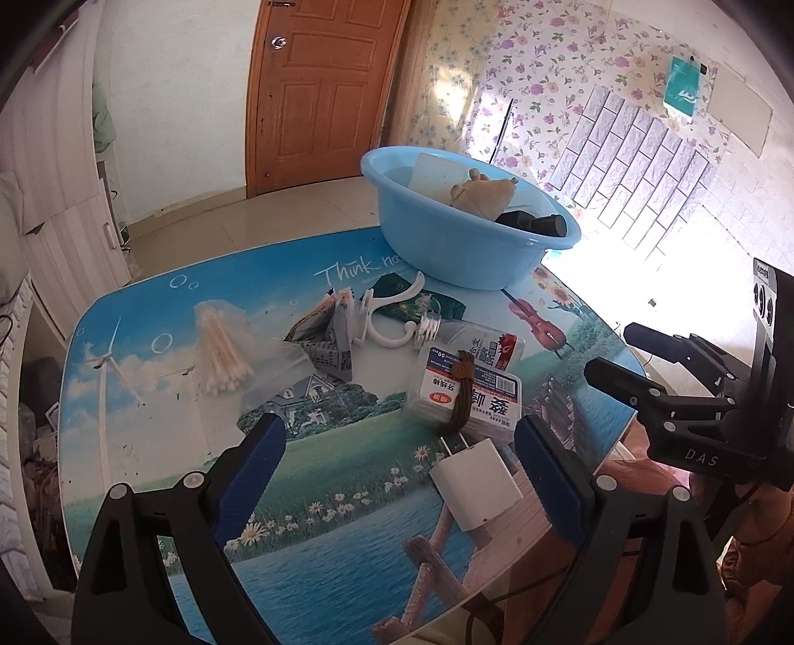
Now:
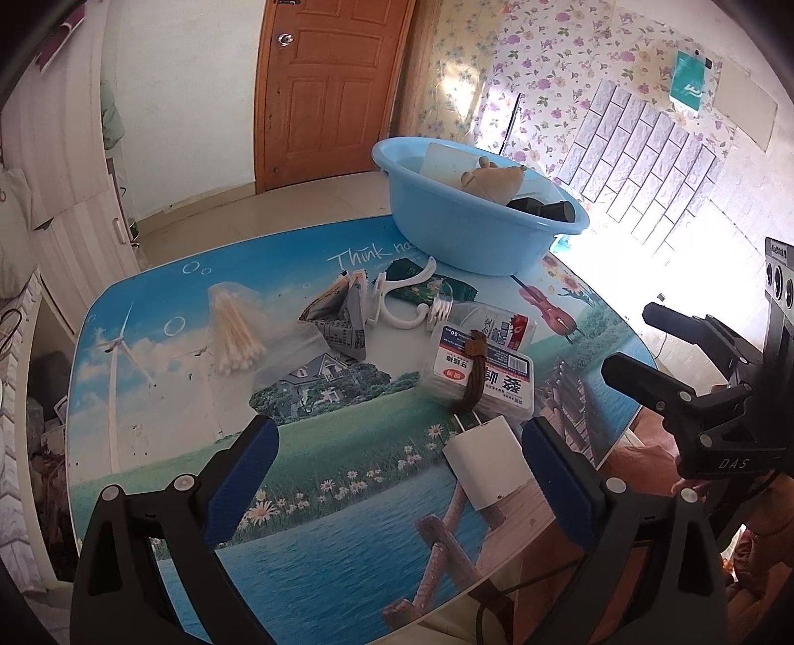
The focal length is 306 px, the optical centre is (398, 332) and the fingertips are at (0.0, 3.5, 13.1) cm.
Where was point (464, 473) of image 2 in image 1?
[451, 495]
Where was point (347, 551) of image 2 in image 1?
[335, 571]
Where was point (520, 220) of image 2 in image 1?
[510, 236]
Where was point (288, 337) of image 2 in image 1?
[274, 358]
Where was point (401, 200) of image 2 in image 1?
[389, 214]
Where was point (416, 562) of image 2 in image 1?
[403, 581]
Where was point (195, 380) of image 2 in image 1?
[182, 400]
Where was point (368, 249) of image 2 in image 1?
[356, 263]
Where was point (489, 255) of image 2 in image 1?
[479, 270]
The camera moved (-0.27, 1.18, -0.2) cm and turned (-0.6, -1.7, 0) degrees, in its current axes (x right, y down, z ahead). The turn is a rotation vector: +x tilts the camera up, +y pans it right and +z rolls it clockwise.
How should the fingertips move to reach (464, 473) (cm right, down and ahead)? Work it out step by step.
Match in image 1: (451, 495)
Lens distortion: too large to triangulate
Depth by eye ~ 15.2 cm
Right of the camera ~ 3.6 cm
Down from the camera ~ 7.8 cm
From the fingertips = (right, down, depth) - fingertips = (3.6, 7.8, 15.2) - (0.0, 3.5, 13.1) = (3.6, 4.3, 2.1) cm
Would the fingertips close on that exact spot? no
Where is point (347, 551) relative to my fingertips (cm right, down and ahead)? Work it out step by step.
Match in image 1: (335, 571)
Lens distortion: too large to triangulate
Depth by eye ~ 12.7 cm
Right of the camera ~ -2.7 cm
Down from the camera ~ 11.4 cm
From the fingertips = (right, down, depth) - fingertips = (-2.7, 11.4, 12.7) - (0.0, 3.5, 13.1) = (-2.7, 7.9, -0.4) cm
Would the fingertips close on that exact spot? no
